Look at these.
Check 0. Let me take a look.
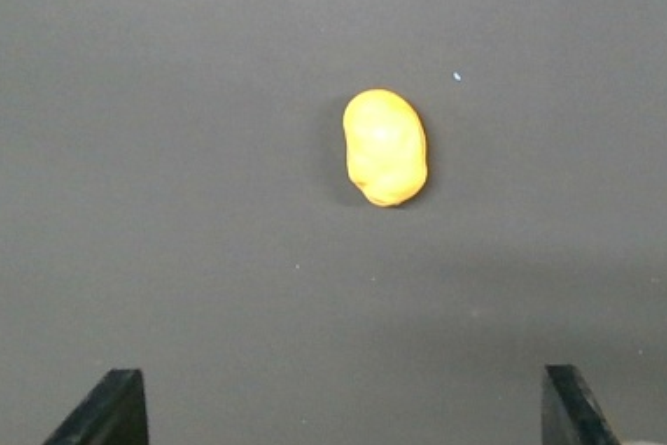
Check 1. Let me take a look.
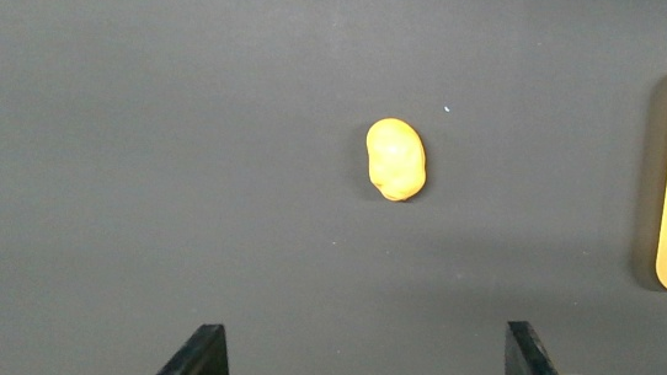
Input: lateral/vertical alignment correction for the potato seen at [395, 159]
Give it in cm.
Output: Right 0.7 centimeters, up 4.6 centimeters
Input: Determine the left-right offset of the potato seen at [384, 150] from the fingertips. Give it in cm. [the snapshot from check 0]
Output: Right 0.6 centimeters
